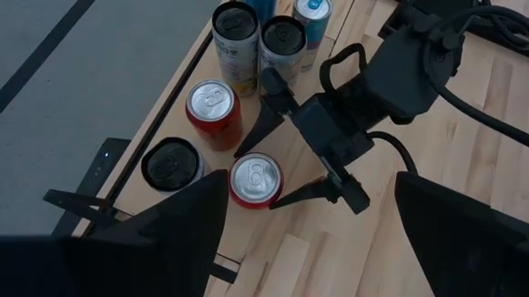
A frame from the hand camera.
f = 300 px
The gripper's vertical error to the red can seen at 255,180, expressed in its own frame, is 10cm down.
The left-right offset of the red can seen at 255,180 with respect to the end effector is 5cm to the left.
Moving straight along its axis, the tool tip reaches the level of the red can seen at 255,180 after 19cm.
